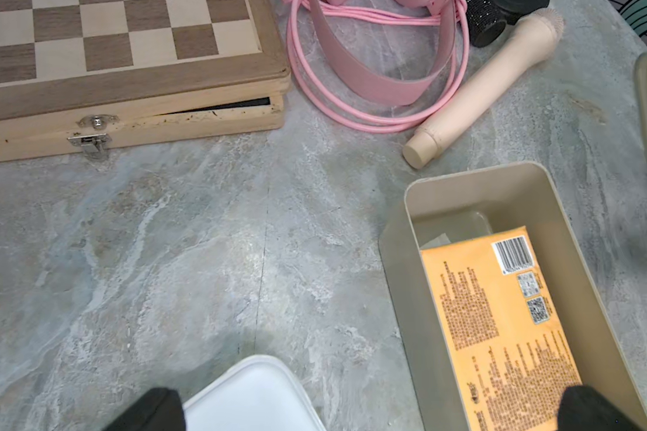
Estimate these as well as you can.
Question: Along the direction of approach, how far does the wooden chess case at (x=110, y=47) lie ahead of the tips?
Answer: 9.5in

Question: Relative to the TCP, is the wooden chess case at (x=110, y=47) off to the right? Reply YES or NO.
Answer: NO

